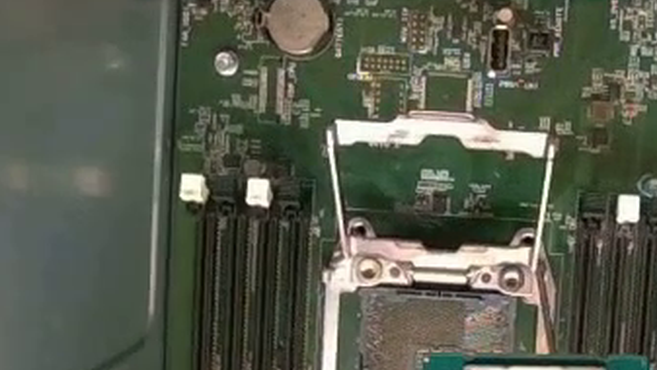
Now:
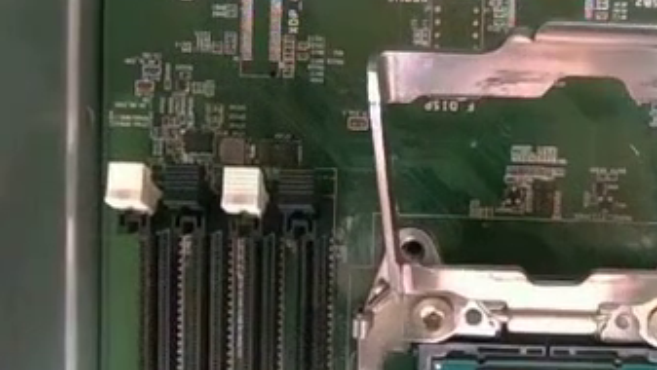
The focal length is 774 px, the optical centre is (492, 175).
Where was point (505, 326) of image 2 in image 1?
[412, 277]
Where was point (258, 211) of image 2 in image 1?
[267, 204]
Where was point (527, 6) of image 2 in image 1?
[432, 85]
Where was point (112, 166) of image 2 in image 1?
[183, 175]
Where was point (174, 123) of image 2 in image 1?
[217, 149]
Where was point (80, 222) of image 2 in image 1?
[160, 207]
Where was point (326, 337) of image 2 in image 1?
[305, 282]
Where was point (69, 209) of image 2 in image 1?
[154, 198]
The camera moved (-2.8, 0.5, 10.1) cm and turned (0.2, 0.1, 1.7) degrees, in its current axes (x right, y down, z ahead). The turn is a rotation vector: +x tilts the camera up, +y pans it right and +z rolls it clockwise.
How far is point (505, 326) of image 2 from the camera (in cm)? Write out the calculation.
In image 1: (412, 277)
Lens distortion: small
Corrected for the turn = (412, 277) rotated by (-0.2, -0.1, -1.7) degrees = (414, 282)
Disparity in x = 414 - 505 = -91 px
Pixels from centre = 414 - 492 = -78 px
Depth = (focal length × move right - pixels from centre × move ahead) / disparity = (774 × (-2.8) - (-78) × 10.1) / (-91) = (-2167.2 - (-787.8)) / (-91) = -1379.4 / (-91) = 15.2 cm
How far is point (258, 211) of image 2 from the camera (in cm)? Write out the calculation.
In image 1: (267, 204)
Lens distortion: small
Corrected for the turn = (267, 204) rotated by (-0.2, -0.1, -1.7) degrees = (267, 213)
Disparity in x = 267 - 258 = 9 px, too small to triangulate
Estimated depth ≈ 14.0 cm
